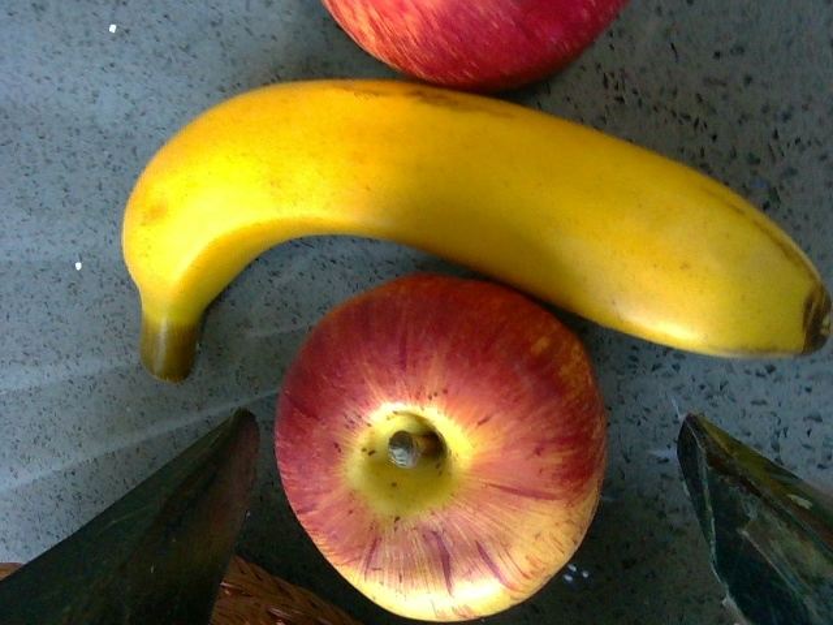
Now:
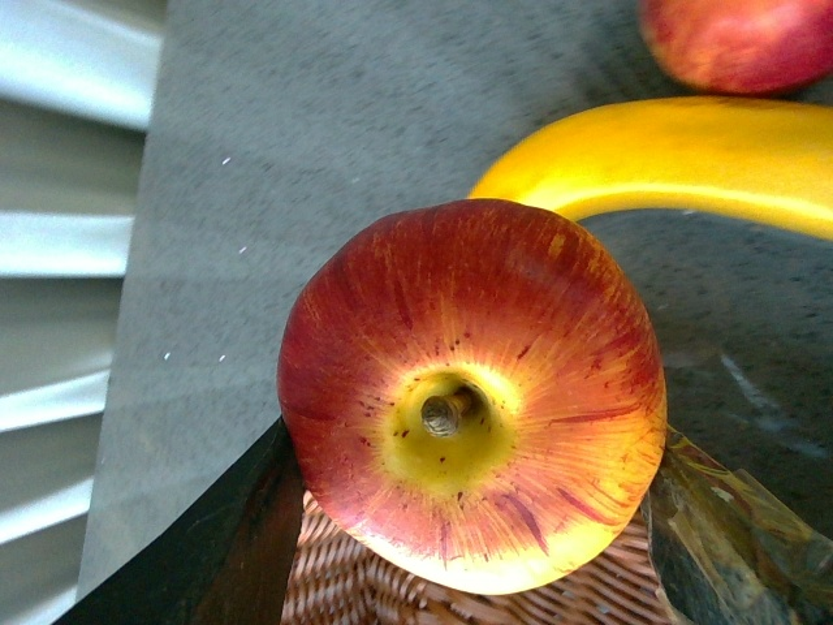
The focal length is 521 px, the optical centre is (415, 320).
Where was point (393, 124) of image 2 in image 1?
[88, 84]
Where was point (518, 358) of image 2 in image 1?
moved
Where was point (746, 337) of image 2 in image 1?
hidden
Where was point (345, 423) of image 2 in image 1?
moved
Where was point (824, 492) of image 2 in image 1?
[560, 599]
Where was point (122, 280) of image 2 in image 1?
out of view
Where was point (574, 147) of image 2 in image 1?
[232, 147]
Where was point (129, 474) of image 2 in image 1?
out of view
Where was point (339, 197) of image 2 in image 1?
[34, 180]
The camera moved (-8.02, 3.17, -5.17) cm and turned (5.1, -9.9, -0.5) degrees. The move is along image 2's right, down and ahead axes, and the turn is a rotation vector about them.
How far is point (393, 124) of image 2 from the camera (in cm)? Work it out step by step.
In image 1: (88, 84)
Lens distortion: small
Without the rotation = (88, 84) rotated by (-5.1, 9.9, 0.5) degrees = (212, 153)
Shift in x = 212 - 393 = -181 px
Pixels from centre = 212 - 415 = -203 px
Depth = (focal length × move right - pixels from centre × move ahead) / shift = (521 × (-8.02) - (-203) × (-5.17)) / (-181) = (-4178.42 - 1049.51) / (-181) = -5227.93 / (-181) = 28.9 cm
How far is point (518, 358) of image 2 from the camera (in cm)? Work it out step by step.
In image 1: it moved, so can't triangulate
Depth ≈ 7.4 cm
